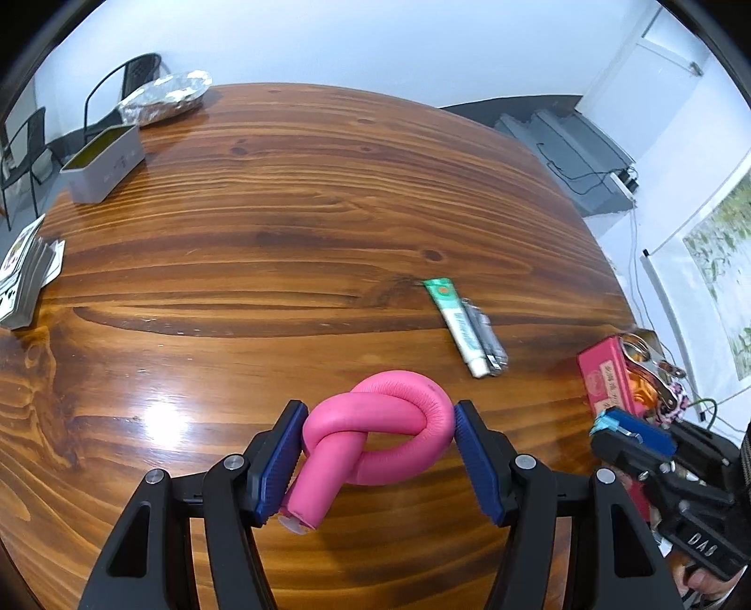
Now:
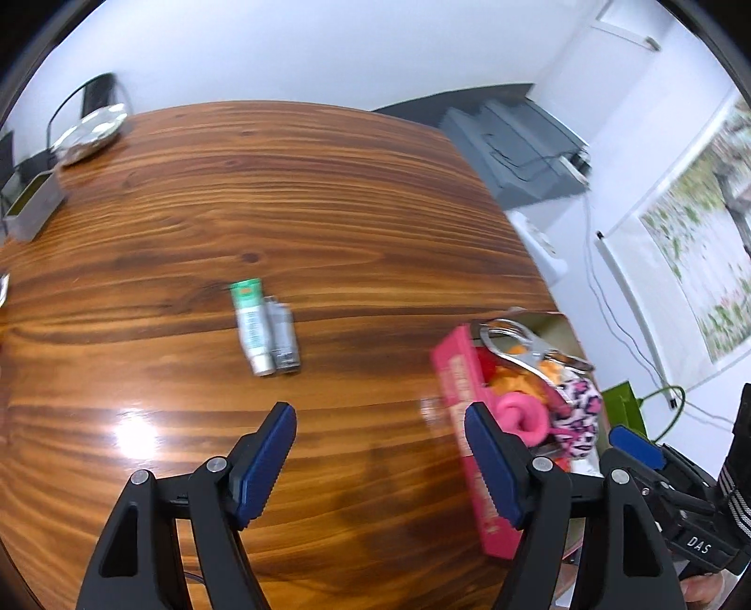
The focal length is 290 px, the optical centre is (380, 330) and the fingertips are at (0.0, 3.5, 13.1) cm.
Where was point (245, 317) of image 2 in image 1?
[453, 318]
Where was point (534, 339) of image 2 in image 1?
[651, 350]
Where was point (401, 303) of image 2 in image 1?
[554, 314]
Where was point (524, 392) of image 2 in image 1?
[643, 391]
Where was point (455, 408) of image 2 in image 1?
[600, 404]
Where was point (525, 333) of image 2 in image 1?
[645, 345]
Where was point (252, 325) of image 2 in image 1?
[462, 327]
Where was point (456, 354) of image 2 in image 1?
[608, 360]
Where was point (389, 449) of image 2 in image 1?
[563, 441]
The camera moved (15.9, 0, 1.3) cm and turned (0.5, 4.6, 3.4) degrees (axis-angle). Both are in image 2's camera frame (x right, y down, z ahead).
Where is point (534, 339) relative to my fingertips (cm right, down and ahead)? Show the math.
In image 1: (651, 350)
Lens distortion: too large to triangulate
Estimated depth ≈ 23.2 cm
Right of the camera ≈ 13.7 cm
Down from the camera ≈ 0.8 cm
From the fingertips = (right, down, depth) - fingertips = (13.7, 0.8, 23.2) - (0.0, 3.5, 13.1) = (13.7, -2.7, 10.1) cm
Is that point where the fingertips would close? no
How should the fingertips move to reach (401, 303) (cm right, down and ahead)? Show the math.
In image 1: (554, 314)
Lens distortion: too large to triangulate
Estimated depth ≈ 30.3 cm
Right of the camera = (x - centre x) × depth / focal length = (401 - 380) × 30.3 / 290 = 2.2 cm
Down from the camera = (y - centre y) × depth / focal length = (303 - 330) × 30.3 / 290 = -2.8 cm
From the fingertips = (right, down, depth) - fingertips = (2.2, -2.8, 30.3) - (0.0, 3.5, 13.1) = (2.2, -6.3, 17.2) cm
Is that point where the fingertips would close? no
